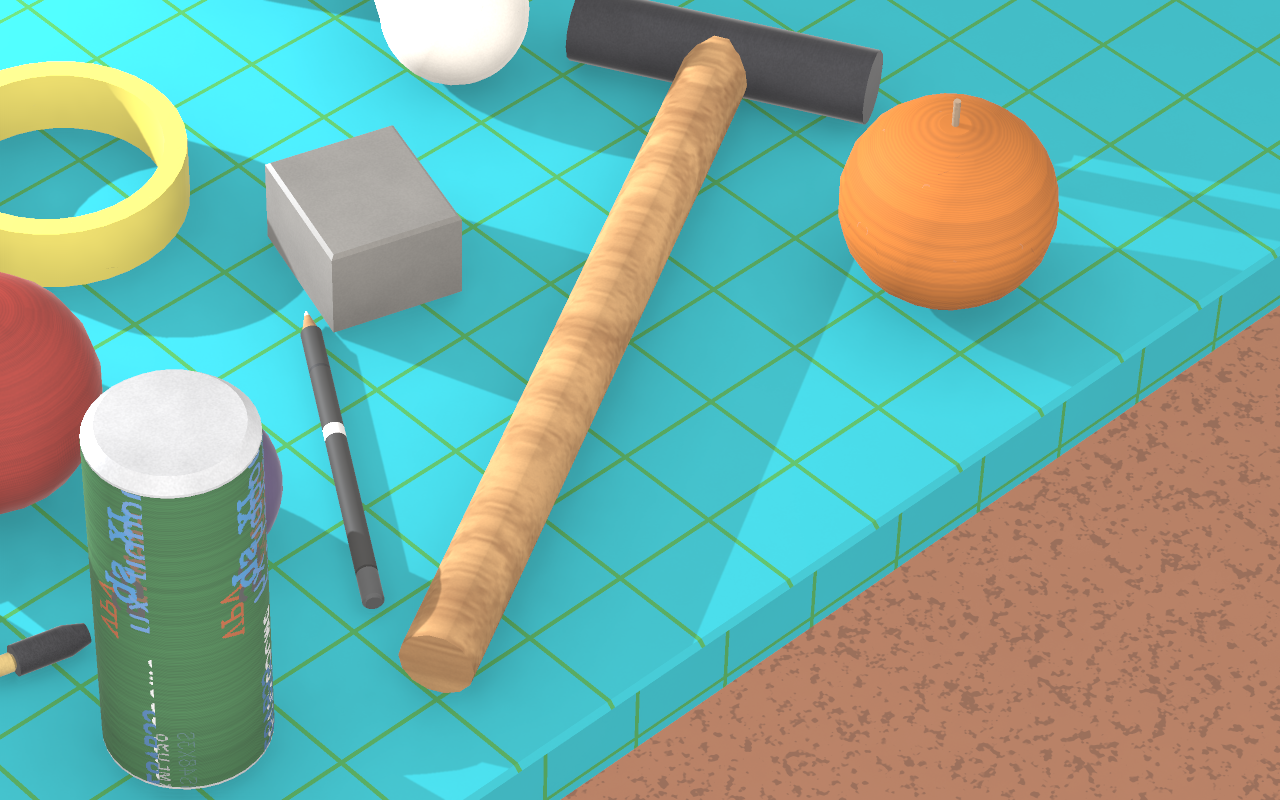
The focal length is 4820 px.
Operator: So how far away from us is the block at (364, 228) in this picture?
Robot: 161 centimeters.
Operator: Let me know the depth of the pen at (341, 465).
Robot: 157 centimeters.
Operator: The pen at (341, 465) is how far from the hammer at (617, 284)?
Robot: 12 centimeters.
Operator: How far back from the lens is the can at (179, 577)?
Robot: 141 centimeters.
